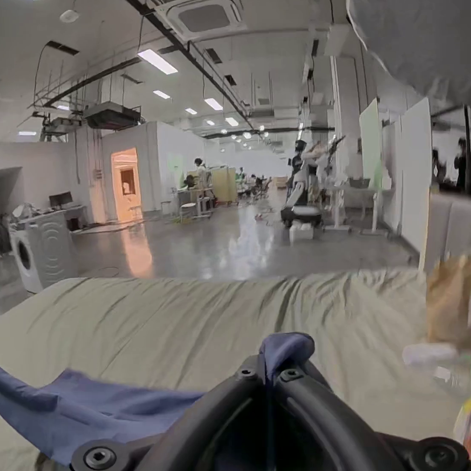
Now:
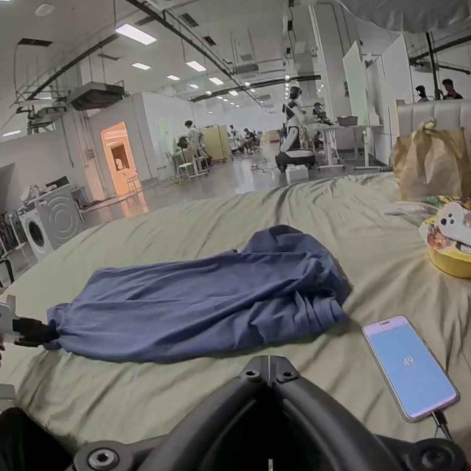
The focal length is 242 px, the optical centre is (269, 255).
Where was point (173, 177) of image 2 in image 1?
[176, 214]
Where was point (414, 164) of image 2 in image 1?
[457, 301]
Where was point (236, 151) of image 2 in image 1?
[242, 195]
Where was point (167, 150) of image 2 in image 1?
[173, 185]
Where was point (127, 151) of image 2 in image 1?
[135, 177]
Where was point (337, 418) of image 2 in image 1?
on the gripper
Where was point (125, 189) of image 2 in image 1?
[128, 216]
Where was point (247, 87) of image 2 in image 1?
[261, 131]
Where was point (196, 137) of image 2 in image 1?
[204, 176]
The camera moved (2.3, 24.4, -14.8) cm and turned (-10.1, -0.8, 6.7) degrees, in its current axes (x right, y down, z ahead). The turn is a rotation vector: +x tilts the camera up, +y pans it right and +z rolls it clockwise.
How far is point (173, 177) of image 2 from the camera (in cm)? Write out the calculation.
Same point in image 1: (176, 214)
Lens distortion: too large to triangulate
Depth by eye ≈ 623.4 cm
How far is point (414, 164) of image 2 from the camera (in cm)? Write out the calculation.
Same point in image 1: (457, 301)
Lens distortion: too large to triangulate
Depth by eye ≈ 61.0 cm
